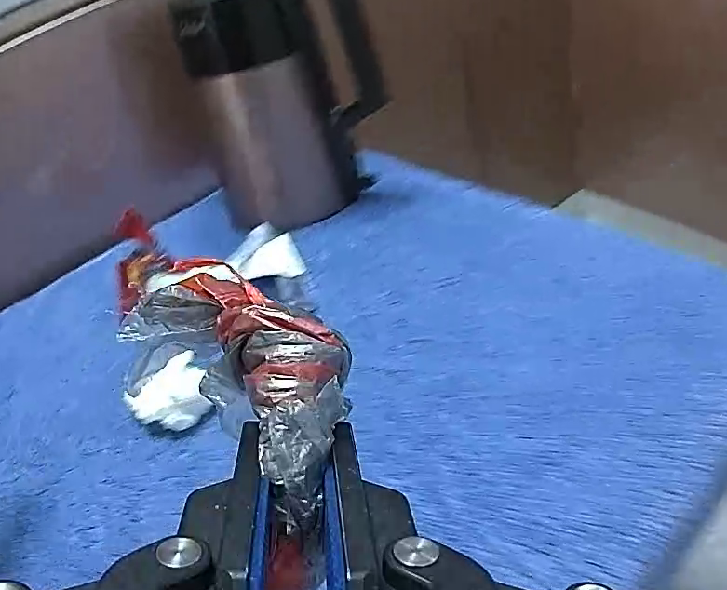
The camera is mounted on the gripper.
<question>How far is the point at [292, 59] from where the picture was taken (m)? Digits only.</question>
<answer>0.471</answer>
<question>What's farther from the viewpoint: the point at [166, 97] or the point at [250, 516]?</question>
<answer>point at [166, 97]</answer>
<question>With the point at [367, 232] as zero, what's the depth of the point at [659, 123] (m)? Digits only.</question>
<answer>0.427</answer>
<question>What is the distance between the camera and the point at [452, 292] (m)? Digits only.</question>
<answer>0.414</answer>
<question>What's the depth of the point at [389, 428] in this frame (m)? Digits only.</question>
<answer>0.324</answer>
